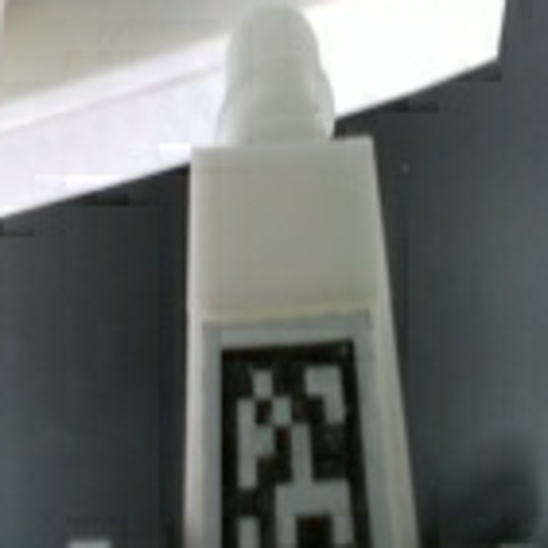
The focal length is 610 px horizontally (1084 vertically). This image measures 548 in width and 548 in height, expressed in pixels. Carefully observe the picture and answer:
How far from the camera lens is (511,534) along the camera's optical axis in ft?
1.486

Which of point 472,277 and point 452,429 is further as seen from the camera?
point 452,429

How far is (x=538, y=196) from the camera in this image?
0.907 ft

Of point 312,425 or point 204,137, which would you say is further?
point 204,137

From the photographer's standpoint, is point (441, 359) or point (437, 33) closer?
point (437, 33)

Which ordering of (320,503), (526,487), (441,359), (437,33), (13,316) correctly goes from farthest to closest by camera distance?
(526,487) > (441,359) > (13,316) > (437,33) > (320,503)

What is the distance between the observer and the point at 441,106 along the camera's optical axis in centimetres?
24.5

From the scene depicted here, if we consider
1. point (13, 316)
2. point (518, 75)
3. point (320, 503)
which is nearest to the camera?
point (320, 503)

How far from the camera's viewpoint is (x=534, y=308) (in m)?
0.319

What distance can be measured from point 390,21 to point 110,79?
0.085 metres

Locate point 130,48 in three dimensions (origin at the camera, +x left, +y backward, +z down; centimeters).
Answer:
(4.3, -18.4, -3.8)

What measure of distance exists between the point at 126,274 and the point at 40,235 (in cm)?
3.7

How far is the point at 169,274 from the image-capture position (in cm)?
27.6

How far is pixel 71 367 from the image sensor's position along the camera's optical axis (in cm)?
30.2

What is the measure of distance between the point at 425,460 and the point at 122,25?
0.874ft

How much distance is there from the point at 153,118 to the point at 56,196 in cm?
3.9

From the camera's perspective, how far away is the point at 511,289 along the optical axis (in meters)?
0.309

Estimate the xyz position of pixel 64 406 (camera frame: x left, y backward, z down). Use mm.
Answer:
(109, -316, 38)

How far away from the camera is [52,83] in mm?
185

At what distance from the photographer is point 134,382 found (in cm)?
31.3

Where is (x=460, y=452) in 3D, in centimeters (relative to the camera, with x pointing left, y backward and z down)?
(-11.6, -38.5, 6.2)

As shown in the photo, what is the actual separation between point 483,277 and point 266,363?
0.244m

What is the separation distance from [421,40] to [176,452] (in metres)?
0.214
